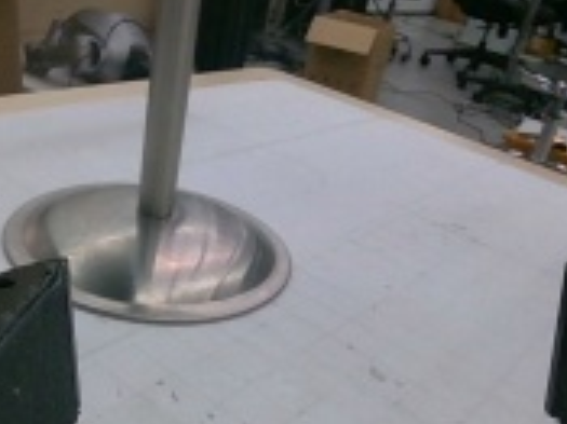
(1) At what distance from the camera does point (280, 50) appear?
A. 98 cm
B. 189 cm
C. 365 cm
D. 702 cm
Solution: C.
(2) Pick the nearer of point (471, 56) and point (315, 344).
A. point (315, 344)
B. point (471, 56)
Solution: A.
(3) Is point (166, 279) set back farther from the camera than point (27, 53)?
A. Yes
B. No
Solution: B.
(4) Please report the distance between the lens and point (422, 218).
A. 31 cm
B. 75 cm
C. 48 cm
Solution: C.
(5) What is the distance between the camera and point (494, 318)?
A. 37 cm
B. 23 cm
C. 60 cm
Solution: A.
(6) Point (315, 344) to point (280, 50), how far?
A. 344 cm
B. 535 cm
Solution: A.
